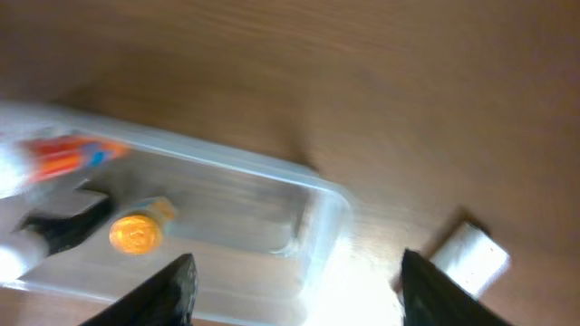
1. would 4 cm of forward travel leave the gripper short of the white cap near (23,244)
yes
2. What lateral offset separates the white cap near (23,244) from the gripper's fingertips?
Taken left-right from the claw, the white cap near (23,244) is located 18.9 cm to the left.
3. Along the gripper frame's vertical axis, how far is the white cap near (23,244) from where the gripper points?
The TCP, moving up or down in the gripper's frame to center on the white cap near (23,244), needs to go 6.9 cm down.
